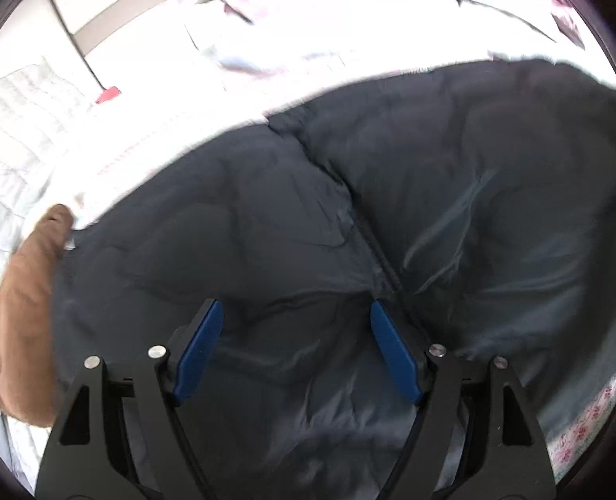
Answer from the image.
The depth of the surface at [278, 288] is 13 cm.
The estimated depth of the surface at [278, 80] from the camera is 37 cm.
Looking at the surface at [307, 274] and the surface at [117, 190], the camera sits closer to the surface at [307, 274].
